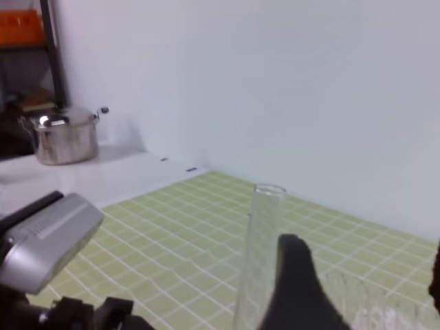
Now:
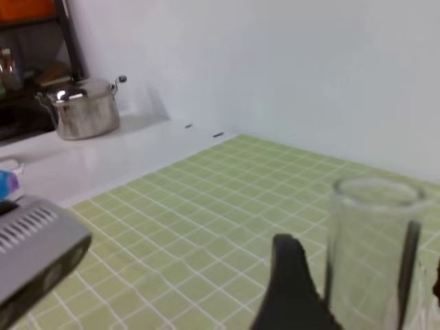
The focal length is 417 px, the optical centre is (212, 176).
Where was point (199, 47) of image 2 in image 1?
[179, 88]
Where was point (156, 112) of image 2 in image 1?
[134, 143]
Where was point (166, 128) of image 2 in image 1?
[142, 160]
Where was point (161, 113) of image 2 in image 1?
[139, 145]
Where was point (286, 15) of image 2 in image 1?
[258, 68]
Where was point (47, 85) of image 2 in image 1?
[30, 110]
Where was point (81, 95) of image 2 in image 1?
[63, 122]
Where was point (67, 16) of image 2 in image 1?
[56, 45]
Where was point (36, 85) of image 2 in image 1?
[19, 109]
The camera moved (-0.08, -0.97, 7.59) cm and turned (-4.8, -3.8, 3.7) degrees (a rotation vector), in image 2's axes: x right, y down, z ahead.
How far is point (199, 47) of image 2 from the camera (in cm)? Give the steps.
In image 1: (179, 88)
Lens distortion: small
Corrected for the turn = (179, 88) rotated by (4.8, 3.8, -3.7) degrees = (199, 53)
Parallax in y = 53 - 47 = 6 px, too small to triangulate
Depth ≈ 111.9 cm
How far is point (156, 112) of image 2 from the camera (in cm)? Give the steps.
In image 1: (134, 143)
Lens distortion: small
Corrected for the turn = (134, 143) rotated by (4.8, 3.8, -3.7) degrees = (159, 112)
Parallax in x = 159 - 156 = 3 px, too small to triangulate
Depth ≈ 142.9 cm
